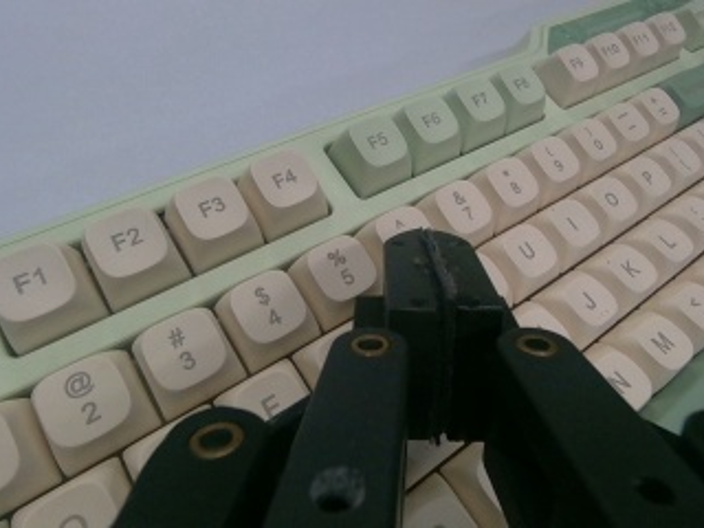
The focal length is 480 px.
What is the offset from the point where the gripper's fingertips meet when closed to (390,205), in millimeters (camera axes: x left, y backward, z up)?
(5, -17, 18)

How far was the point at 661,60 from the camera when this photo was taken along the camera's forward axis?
179 millimetres

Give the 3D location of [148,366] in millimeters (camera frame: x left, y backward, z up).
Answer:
(39, -93, -20)

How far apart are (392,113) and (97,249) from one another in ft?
0.289

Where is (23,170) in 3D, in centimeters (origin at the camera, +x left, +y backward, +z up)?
(10.4, -15.5, 3.0)

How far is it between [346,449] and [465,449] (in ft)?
0.145

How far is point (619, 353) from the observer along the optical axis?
0.113 metres

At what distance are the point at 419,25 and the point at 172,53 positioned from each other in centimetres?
11.2

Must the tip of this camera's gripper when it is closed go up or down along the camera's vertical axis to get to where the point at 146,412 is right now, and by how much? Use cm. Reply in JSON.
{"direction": "down", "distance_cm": 2.6}

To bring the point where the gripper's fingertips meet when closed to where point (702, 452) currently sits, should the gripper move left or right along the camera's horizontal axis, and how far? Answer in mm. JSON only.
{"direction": "right", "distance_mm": 26}

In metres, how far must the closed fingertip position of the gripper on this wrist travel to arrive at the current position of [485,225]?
0.027

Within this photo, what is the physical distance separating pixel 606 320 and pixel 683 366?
0.022 m

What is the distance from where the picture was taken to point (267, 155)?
13.1 centimetres

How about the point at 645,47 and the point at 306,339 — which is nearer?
the point at 306,339

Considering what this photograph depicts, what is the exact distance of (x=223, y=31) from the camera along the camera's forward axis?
20.3cm

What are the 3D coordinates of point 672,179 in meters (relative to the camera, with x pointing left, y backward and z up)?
(-0.104, -0.149, 0.028)

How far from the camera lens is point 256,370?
4.00 inches

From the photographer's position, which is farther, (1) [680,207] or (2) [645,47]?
(2) [645,47]

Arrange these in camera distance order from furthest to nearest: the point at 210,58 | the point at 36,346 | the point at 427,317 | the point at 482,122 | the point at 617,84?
the point at 210,58 > the point at 617,84 > the point at 482,122 > the point at 36,346 > the point at 427,317

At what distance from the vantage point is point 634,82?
0.171 m

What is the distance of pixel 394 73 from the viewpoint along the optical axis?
0.205 metres

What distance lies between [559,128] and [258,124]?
10.6cm

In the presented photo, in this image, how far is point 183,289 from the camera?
10.8cm

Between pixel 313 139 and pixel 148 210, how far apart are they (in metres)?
0.050

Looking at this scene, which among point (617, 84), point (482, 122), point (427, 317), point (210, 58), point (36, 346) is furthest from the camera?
point (210, 58)

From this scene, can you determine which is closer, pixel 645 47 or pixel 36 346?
pixel 36 346

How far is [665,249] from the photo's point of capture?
0.432 feet
